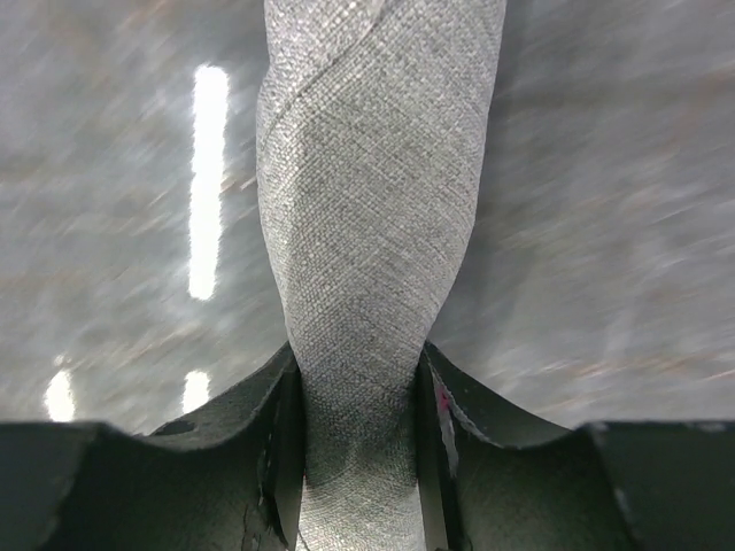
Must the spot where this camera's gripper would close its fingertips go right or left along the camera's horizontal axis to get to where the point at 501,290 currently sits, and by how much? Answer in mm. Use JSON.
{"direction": "right", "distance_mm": 45}

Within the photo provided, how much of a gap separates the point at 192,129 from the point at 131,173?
0.024 meters

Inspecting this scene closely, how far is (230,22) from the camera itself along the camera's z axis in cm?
11.2

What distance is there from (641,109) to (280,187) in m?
0.096

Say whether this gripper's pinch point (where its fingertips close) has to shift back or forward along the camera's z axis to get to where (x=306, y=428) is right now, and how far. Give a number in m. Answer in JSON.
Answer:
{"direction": "back", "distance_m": 0.029}

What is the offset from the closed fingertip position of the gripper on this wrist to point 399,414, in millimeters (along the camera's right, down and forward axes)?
(11, 15, -32)

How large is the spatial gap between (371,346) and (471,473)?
50mm

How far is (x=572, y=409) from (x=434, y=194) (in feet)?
0.362

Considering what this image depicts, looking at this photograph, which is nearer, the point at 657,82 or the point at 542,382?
the point at 657,82

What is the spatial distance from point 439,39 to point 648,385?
0.454 feet

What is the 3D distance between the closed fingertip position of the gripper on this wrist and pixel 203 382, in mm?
62

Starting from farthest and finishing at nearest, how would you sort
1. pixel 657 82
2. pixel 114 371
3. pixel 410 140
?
pixel 114 371
pixel 657 82
pixel 410 140

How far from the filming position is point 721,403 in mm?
159

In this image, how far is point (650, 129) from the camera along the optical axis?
0.119m

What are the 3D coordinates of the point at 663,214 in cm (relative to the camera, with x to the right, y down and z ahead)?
(8.7, -1.8, 12.9)

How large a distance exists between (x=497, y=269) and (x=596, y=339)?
4.4 centimetres

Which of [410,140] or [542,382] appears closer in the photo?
[410,140]

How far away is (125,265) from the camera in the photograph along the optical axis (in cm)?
14.4

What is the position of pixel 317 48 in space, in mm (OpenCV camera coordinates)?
(-9, -44, 86)

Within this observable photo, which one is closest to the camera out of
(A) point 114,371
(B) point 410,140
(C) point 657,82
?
(B) point 410,140

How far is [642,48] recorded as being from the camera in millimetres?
111

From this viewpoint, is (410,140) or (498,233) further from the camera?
(498,233)

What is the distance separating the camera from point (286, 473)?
94mm

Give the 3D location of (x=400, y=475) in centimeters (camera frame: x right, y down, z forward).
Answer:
(1.0, 5.5, 12.3)

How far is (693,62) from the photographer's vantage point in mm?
112

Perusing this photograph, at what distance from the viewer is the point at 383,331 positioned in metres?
0.107

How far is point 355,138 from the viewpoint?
0.297 ft
